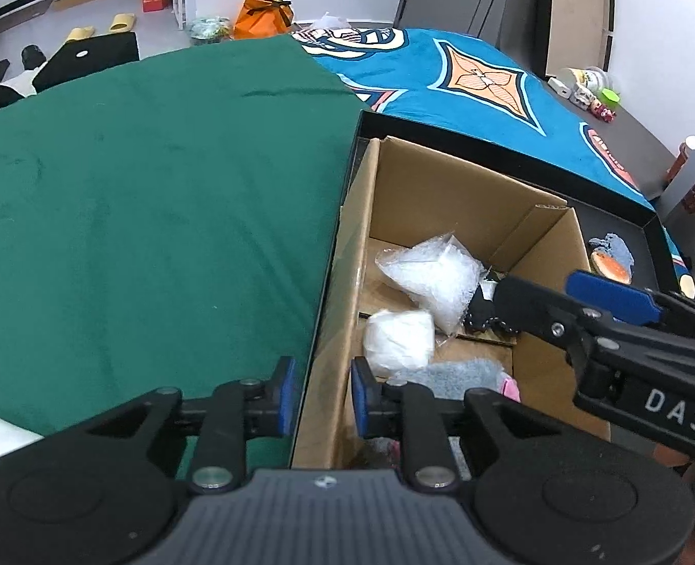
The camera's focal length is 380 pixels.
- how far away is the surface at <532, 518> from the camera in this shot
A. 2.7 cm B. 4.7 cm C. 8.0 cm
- B. 4.7 cm
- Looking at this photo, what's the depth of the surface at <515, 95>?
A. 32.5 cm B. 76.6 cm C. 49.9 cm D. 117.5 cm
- C. 49.9 cm
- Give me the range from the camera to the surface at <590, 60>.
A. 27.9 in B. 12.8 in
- A. 27.9 in
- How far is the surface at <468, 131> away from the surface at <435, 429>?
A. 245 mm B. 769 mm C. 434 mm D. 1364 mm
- C. 434 mm
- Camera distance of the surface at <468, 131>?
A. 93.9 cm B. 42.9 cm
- B. 42.9 cm
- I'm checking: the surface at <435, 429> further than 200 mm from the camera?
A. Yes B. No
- B. No
